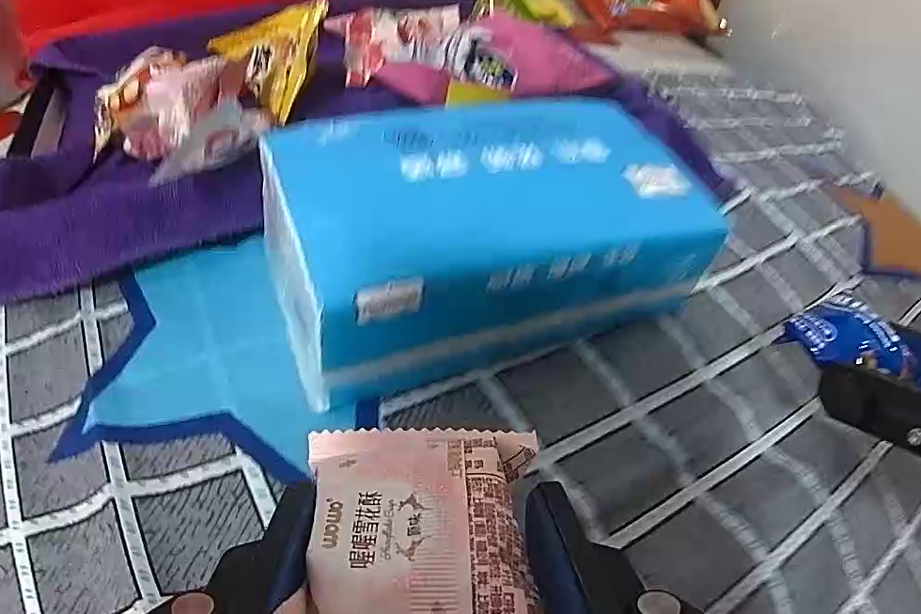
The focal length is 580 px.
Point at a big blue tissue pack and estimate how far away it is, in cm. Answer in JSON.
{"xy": [430, 245], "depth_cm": 15.8}
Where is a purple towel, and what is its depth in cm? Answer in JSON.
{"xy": [59, 220], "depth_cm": 18.1}
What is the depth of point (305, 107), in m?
0.30
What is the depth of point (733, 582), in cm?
15.1
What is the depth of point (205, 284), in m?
0.21
